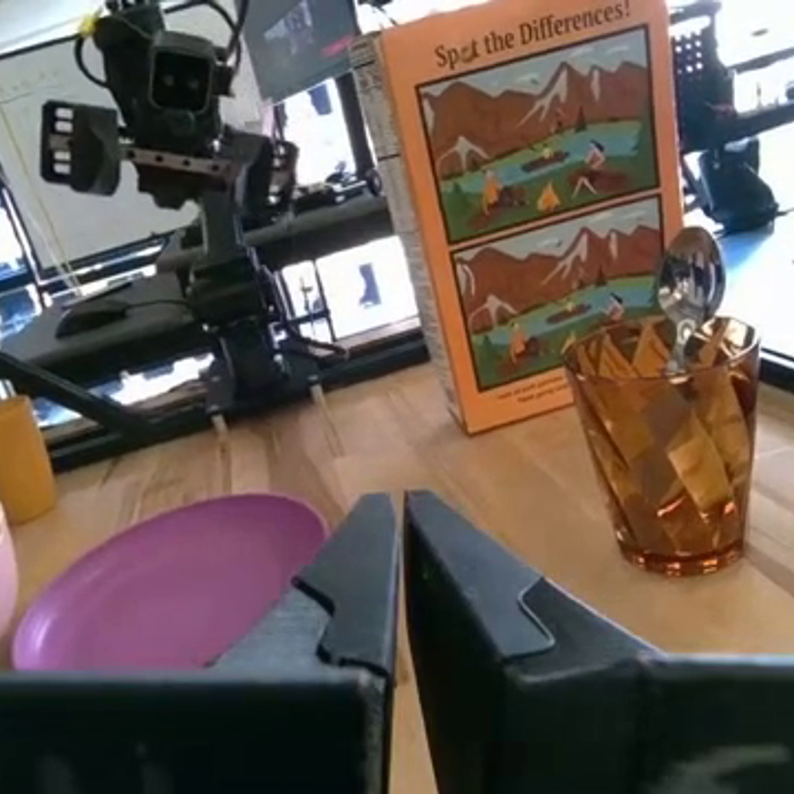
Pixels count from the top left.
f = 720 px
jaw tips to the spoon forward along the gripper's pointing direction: 25.9 cm.
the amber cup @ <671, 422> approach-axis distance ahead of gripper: 20.2 cm.
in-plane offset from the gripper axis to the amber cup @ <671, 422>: Right: 14.2 cm; down: 6.7 cm.
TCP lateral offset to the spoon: Right: 17.0 cm.
